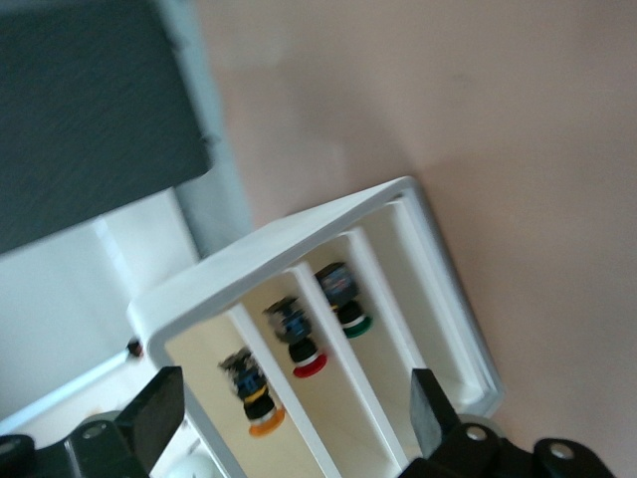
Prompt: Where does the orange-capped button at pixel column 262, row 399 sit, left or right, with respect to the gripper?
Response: left

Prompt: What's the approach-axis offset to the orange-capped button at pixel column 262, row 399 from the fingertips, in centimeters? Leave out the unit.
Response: 18.9

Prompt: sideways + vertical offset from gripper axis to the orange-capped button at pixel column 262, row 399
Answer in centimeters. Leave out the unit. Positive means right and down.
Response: (-4.6, 10.2)

